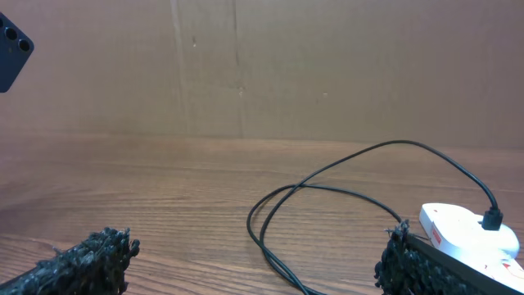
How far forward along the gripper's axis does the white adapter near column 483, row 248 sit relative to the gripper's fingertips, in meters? approx. 0.119 meters
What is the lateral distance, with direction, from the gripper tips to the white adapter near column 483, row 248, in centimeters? 21.4 centimeters to the right
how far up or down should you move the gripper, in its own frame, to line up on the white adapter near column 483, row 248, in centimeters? 12.3 centimeters down
